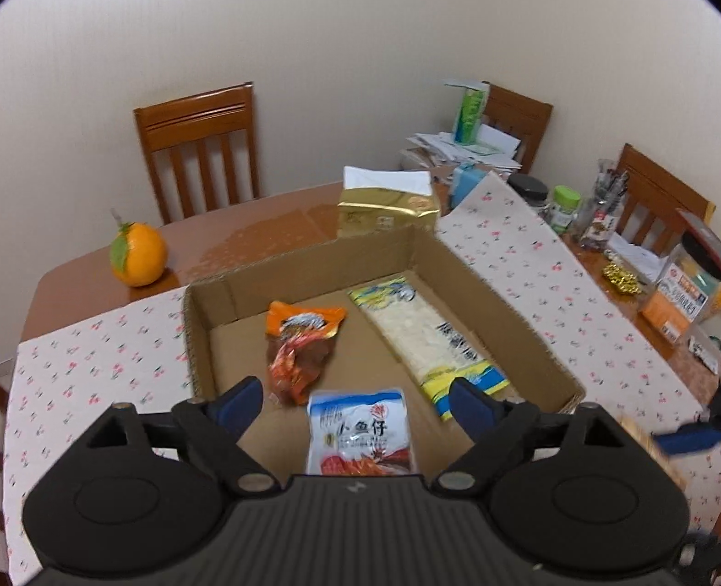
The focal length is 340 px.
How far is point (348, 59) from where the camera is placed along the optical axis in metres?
1.01

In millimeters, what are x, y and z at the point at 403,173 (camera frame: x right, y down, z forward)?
(65, -182, 495)

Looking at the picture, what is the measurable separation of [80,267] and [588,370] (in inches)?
28.14

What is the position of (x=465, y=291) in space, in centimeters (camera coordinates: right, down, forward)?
(10.1, -0.2, 32.0)

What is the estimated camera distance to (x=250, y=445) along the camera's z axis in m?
0.23

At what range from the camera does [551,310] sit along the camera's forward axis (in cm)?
37.7

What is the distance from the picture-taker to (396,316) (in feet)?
1.07

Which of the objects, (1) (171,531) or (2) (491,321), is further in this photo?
(2) (491,321)

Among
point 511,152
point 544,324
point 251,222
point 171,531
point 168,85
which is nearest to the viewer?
point 171,531

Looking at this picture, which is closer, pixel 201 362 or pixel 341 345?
pixel 201 362

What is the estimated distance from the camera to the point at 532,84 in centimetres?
104.4

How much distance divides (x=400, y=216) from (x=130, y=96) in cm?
96.4

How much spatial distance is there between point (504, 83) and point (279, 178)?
40.84 inches

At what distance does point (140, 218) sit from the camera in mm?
1003

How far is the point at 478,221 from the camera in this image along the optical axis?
0.50 metres

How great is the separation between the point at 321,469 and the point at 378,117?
1.31m

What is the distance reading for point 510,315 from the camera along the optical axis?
26.9 centimetres

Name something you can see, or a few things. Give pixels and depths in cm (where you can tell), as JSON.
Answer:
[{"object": "open cardboard box", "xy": [456, 264], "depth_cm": 32.2}, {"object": "gold tissue pack", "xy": [388, 209], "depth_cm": 42.4}, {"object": "blue-white fish snack pack", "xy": [360, 433]}, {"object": "orange fruit", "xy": [138, 254], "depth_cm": 34.5}, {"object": "long yellow-blue noodle pack", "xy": [424, 337], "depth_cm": 30.2}, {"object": "orange-red snack bag", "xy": [301, 346], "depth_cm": 28.1}]
